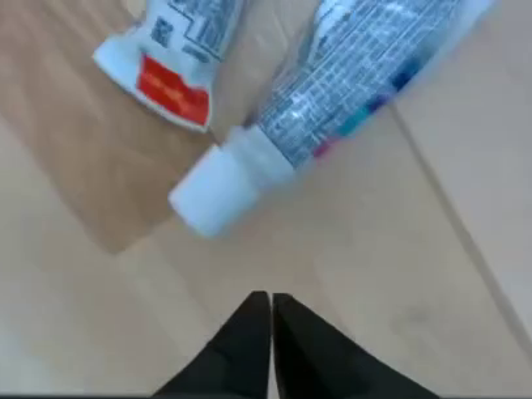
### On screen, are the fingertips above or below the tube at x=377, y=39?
Below

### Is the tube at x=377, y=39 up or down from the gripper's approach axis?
Up

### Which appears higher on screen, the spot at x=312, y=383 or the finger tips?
The finger tips

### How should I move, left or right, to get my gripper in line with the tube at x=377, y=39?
Right

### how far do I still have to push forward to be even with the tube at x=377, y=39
0.2 in

